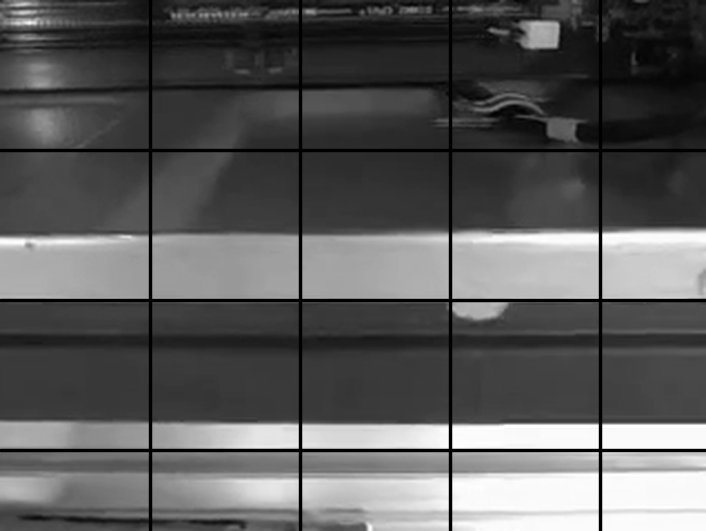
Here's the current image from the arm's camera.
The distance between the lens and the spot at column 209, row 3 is 21.8 centimeters.
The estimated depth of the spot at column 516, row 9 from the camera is 21.1 centimeters.
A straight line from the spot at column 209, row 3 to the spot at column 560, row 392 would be 16.4 centimeters long.
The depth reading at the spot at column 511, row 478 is 29.0 centimeters.
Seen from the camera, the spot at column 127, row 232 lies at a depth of 8.3 centimeters.
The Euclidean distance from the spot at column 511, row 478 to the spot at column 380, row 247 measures 22.4 centimeters.
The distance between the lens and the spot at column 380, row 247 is 8.2 centimeters.
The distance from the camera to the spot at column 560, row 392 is 8.6 centimeters.
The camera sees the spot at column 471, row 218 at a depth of 8.6 centimeters.
